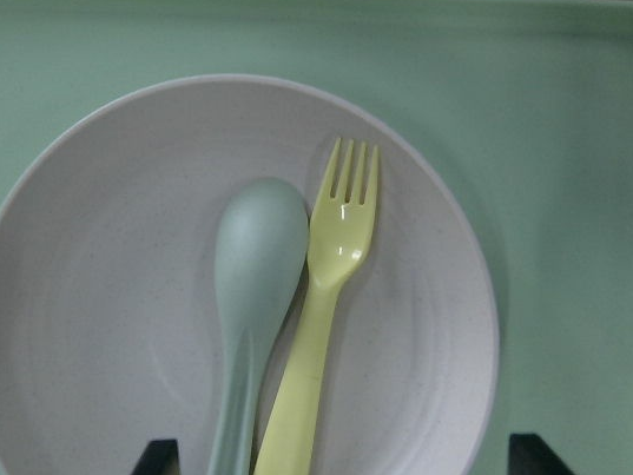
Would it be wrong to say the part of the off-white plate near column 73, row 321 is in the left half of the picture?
No.
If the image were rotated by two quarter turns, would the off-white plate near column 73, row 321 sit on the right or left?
Right.
